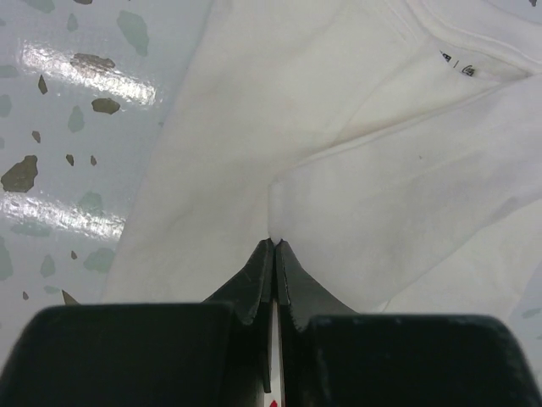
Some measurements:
Input: So how far away from us is the spot at pixel <277, 226> in this picture, in centimeters? Just the number.
Output: 19.1
Input: Camera distance of the spot at pixel <325, 92>, in centimeters? Just the number.
Output: 18.6
Input: Along the viewing direction, how far away is the spot at pixel <301, 137>, in centimeters? Just the number.
Output: 18.9
Input: How far is the spot at pixel <32, 23> located from the spot at pixel <277, 226>, in centimeters? Just the number.
Output: 16.0
